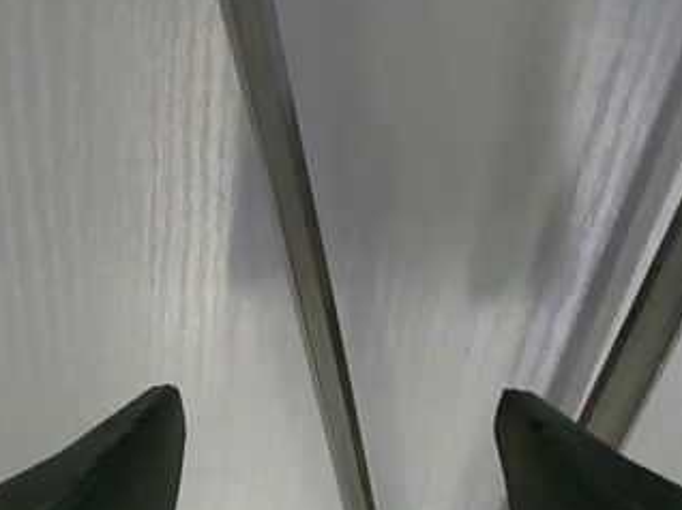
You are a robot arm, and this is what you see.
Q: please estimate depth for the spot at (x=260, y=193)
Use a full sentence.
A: The distance between the lens and the spot at (x=260, y=193) is 0.161 m.
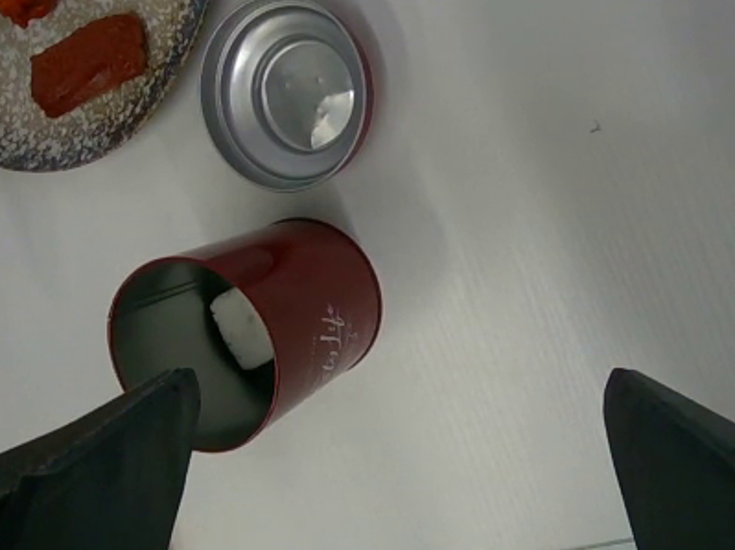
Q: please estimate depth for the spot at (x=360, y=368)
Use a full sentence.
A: The distance between the lens and the spot at (x=360, y=368) is 0.378 m.
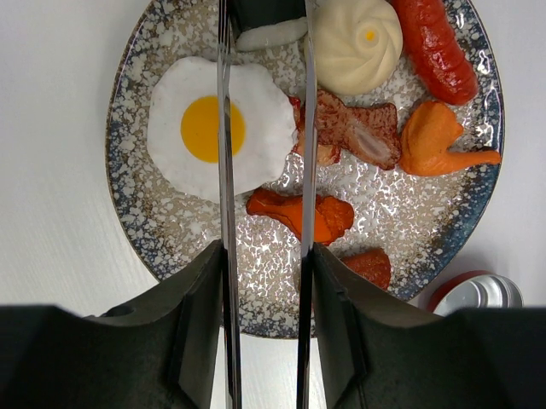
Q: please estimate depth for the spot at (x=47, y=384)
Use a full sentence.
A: The distance between the lens and the spot at (x=47, y=384) is 0.033 m.
